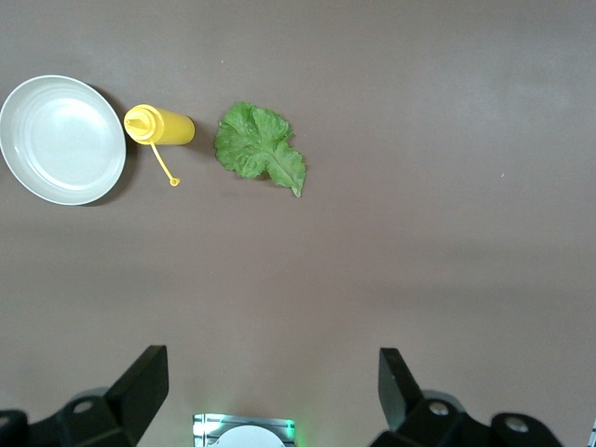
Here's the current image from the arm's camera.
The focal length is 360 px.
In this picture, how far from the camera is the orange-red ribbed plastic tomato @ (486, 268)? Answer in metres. Not visible
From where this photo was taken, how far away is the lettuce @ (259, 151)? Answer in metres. 0.566 m
